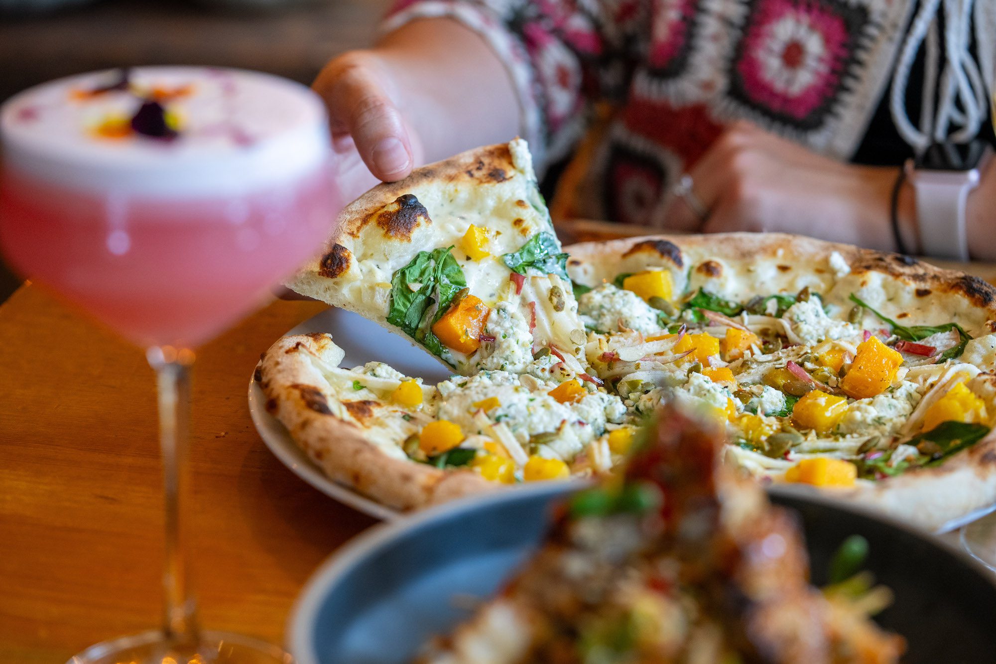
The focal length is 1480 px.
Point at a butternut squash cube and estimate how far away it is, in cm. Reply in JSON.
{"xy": [822, 471], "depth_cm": 50.3}
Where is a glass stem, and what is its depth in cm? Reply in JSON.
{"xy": [176, 489], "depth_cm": 43.9}
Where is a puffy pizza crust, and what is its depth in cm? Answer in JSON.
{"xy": [428, 228], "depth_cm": 63.3}
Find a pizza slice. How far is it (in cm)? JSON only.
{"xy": [458, 264], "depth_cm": 63.6}
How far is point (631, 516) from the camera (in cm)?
38.2
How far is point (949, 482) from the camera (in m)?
0.49
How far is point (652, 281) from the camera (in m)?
0.67
